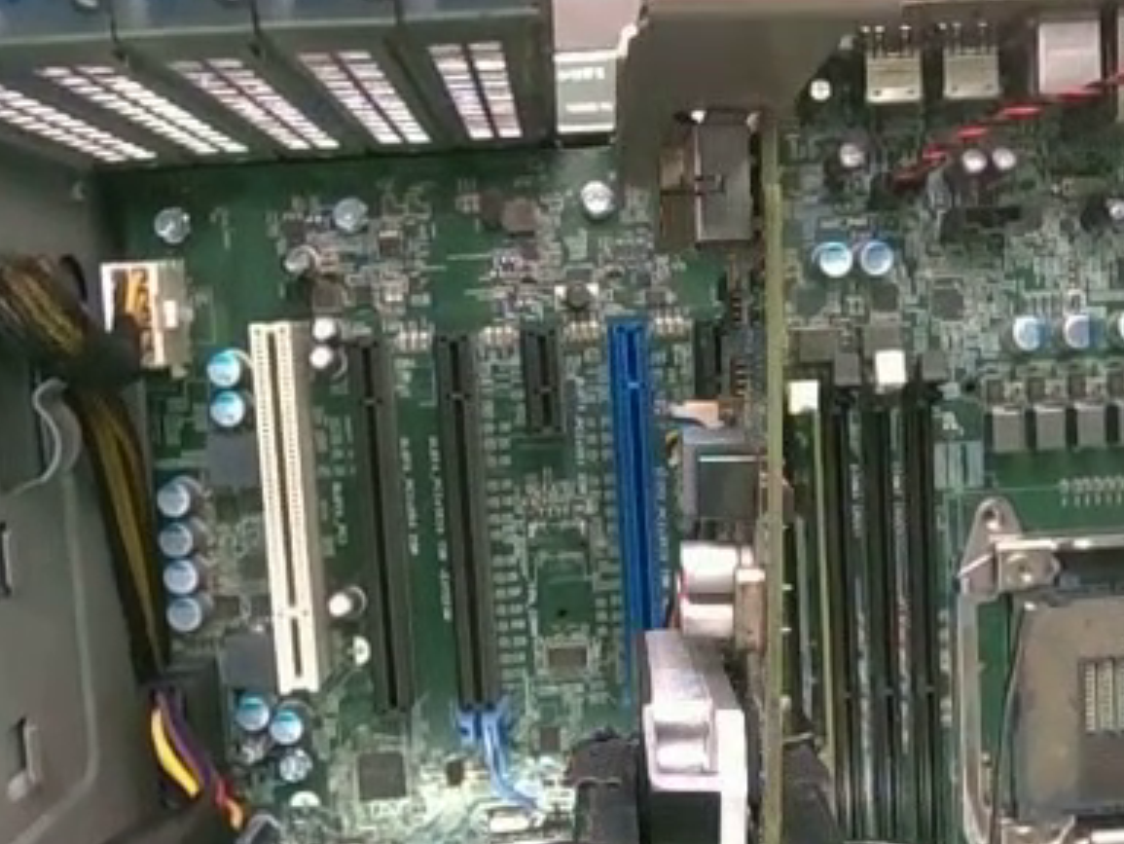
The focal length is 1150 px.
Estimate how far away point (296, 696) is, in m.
0.278
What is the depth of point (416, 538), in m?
0.278
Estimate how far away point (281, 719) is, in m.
0.272
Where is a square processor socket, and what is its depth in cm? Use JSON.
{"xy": [1113, 664], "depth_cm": 28.7}
